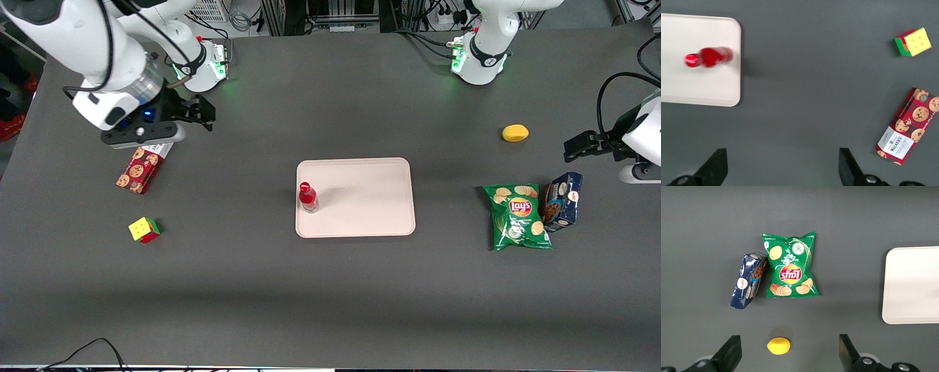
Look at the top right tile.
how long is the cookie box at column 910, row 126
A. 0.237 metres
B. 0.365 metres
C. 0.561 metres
A
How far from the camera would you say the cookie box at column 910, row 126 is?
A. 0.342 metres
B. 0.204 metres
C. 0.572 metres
C
